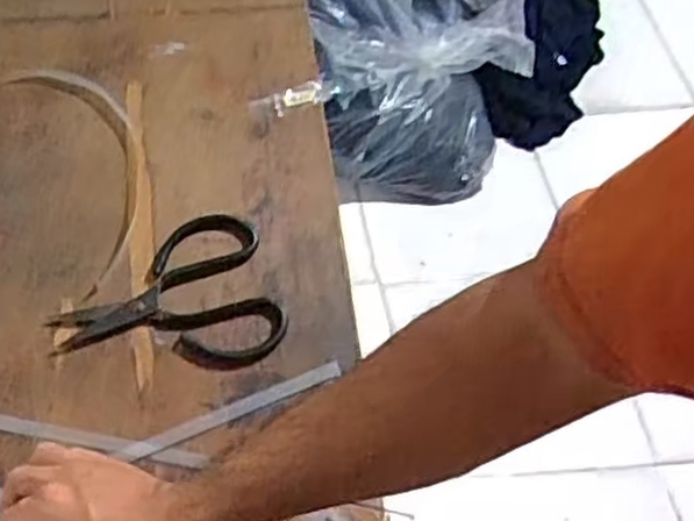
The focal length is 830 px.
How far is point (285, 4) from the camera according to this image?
0.83m

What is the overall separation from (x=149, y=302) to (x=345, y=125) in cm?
102.7

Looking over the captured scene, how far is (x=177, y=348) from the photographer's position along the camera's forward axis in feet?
2.16

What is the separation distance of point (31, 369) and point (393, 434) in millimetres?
326

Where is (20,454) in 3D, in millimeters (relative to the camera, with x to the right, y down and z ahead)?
(-253, 151, 598)

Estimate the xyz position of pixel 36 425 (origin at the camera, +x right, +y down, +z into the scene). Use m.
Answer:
(-0.245, 0.130, 0.613)

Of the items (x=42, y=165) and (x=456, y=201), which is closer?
(x=42, y=165)

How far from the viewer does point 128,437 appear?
2.051 ft

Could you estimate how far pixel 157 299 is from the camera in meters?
0.67

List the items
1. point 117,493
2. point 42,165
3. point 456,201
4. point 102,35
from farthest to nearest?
point 456,201 > point 102,35 > point 42,165 > point 117,493

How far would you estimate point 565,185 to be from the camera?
77.55 inches

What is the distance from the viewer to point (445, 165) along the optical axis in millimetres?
1778

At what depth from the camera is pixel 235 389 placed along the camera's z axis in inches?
25.78

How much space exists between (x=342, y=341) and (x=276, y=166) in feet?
0.55

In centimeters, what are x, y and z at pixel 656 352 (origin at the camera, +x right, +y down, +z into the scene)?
(12.0, 3.9, 36.8)

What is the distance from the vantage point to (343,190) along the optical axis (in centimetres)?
173.5

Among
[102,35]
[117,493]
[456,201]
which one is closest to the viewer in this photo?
[117,493]

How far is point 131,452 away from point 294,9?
0.46m

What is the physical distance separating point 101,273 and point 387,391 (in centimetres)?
32.8

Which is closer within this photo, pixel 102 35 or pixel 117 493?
pixel 117 493

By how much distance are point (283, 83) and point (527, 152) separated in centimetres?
122.0

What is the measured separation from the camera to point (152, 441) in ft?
2.06

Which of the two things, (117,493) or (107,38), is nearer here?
(117,493)
